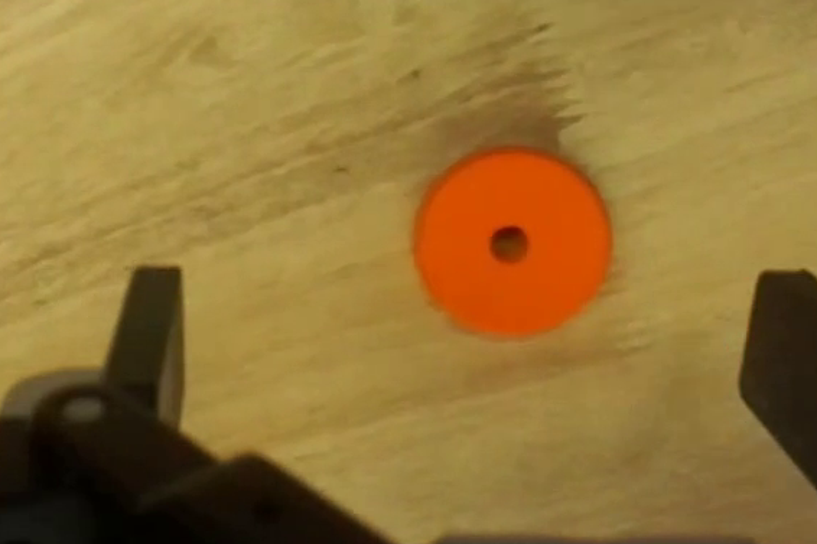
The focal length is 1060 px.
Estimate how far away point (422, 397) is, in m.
0.222
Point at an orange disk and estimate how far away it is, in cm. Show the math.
Pixel: (514, 238)
Endpoints: (414, 242), (611, 242)
Apparent size = 611 - 414 = 197 px
Physical size ≈ 3.8 cm
Depth = focal length * physical size / apparent size = 1060 * 3.8 / 197 = 20.4 cm
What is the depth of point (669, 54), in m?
0.206
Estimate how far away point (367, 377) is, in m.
0.222
